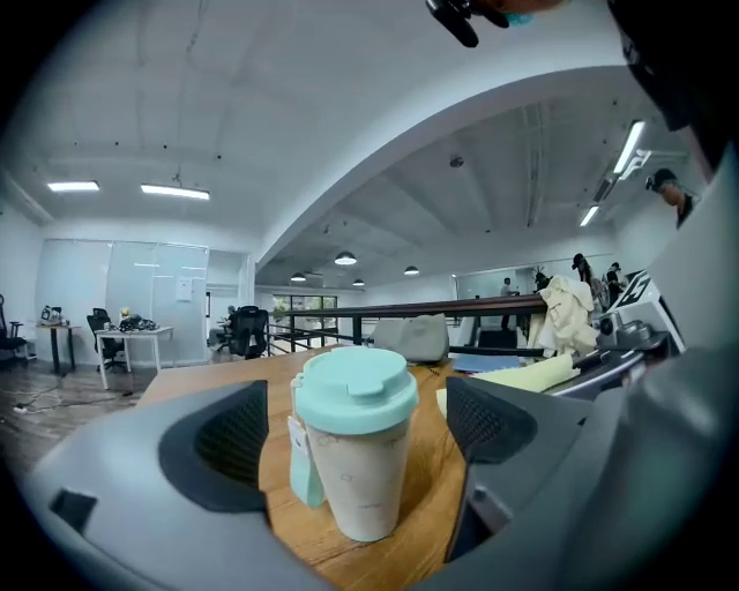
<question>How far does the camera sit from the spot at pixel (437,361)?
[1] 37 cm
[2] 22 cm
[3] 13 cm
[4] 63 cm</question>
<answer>[4]</answer>
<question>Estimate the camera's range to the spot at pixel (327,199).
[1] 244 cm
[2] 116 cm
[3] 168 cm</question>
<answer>[3]</answer>
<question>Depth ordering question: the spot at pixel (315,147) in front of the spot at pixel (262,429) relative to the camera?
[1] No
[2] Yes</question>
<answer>[1]</answer>
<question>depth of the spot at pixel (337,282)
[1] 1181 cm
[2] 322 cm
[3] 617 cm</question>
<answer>[3]</answer>
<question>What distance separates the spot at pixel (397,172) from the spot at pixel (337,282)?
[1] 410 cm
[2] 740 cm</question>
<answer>[1]</answer>
